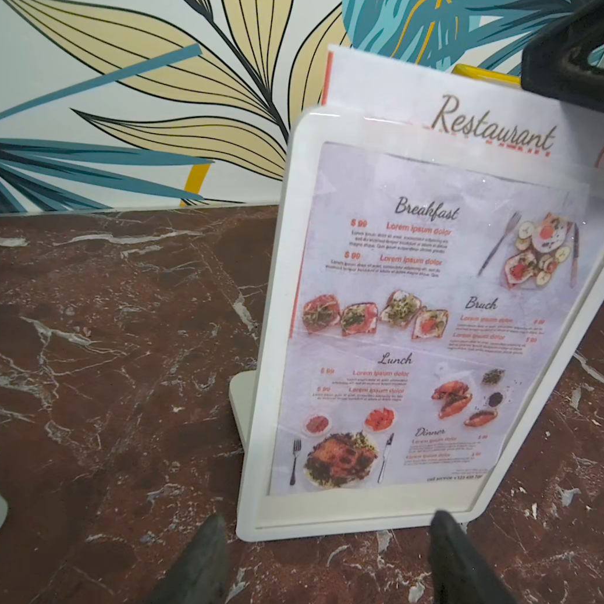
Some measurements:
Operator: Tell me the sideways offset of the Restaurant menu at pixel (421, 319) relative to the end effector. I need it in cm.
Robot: 4.3 centimetres to the right
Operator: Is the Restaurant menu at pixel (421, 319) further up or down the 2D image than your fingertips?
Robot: up
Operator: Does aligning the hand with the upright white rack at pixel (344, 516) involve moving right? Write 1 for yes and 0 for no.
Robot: 1
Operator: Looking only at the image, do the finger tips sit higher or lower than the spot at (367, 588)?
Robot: higher
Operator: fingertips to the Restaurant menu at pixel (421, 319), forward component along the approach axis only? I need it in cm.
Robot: around 9.5 centimetres
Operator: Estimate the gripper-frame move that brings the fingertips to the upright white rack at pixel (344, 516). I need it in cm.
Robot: 1.1 centimetres to the right / 12.7 centimetres down / 9.6 centimetres forward
